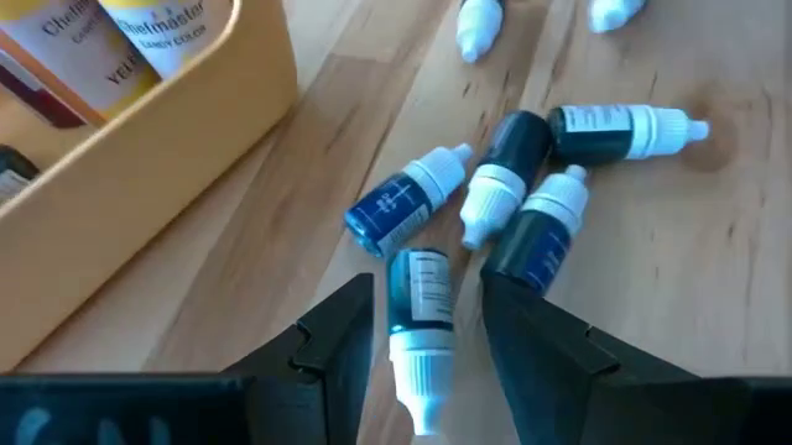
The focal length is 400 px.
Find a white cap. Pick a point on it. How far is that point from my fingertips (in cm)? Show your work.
Where the fingertips would meet: at (436, 295), depth: about 11.0 cm
White cap: at (559, 198), depth: about 11.8 cm
Forward = object depth - fingertip depth = 11.8 - 11.0 = 0.8 cm
Right of the fingertips: about 3.7 cm
Down from the fingertips: about -2.7 cm
Total distance = sqrt(forward^2 + right^2 + down^2) = sqrt(0.8^2 + 3.7^2 + (-2.7)^2) = 4.6 cm
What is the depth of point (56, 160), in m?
0.169
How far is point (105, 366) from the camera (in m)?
0.128
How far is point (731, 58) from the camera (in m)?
0.152
